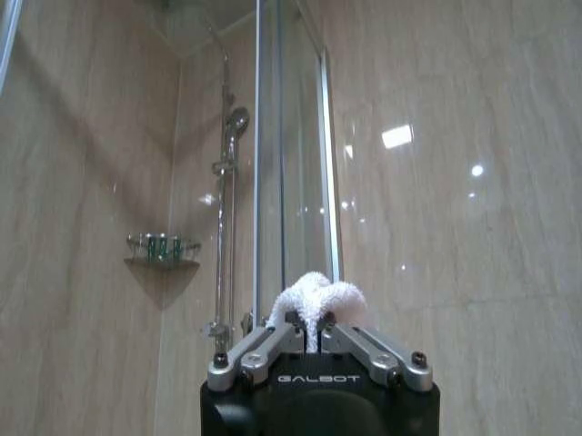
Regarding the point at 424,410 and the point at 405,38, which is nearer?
the point at 424,410

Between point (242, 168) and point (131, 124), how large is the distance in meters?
0.532

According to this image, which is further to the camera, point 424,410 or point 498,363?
point 498,363

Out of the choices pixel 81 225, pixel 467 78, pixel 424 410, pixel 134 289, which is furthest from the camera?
pixel 134 289

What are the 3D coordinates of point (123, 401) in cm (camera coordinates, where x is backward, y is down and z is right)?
(-114.5, 53.2, -66.3)

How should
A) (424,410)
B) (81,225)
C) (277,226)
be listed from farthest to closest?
1. (81,225)
2. (277,226)
3. (424,410)

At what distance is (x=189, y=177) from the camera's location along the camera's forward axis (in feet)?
4.762

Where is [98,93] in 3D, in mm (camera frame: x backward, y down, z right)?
(-1231, -397, -812)

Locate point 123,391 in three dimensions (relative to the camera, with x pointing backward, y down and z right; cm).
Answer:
(-115.0, 50.8, -66.6)

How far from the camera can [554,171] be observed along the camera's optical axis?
83.8 cm

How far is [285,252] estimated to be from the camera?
0.713 meters

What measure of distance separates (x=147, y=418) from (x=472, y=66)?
1.594m

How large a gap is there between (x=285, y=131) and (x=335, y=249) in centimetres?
35.8

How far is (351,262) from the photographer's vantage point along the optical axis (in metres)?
1.033

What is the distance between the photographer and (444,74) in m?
1.027

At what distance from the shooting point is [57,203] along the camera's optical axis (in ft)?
3.424

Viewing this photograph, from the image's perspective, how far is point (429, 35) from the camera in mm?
1078

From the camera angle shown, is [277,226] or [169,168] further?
[169,168]

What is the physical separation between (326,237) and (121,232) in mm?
860

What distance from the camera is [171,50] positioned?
1.622 m

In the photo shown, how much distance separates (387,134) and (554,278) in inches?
22.68

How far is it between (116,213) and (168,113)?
51.3cm

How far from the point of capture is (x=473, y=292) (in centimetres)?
86.1
